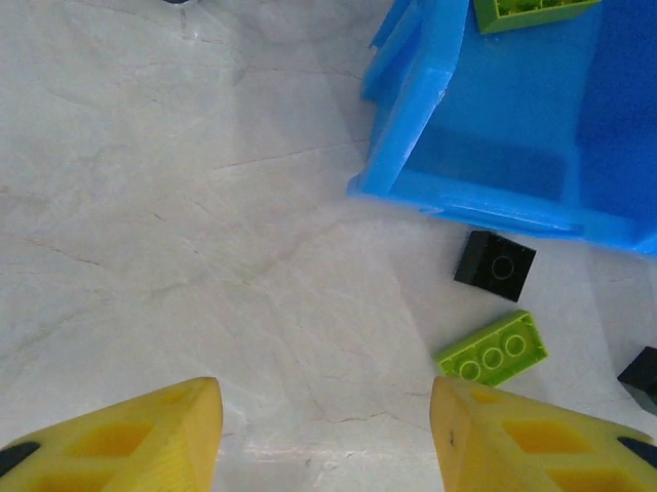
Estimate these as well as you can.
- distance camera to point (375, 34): 23.1 centimetres.
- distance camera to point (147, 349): 22.1 centimetres.
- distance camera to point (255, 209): 22.7 centimetres.
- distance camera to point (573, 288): 25.7 centimetres.
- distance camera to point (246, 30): 22.1 centimetres.
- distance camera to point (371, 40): 23.1 centimetres.
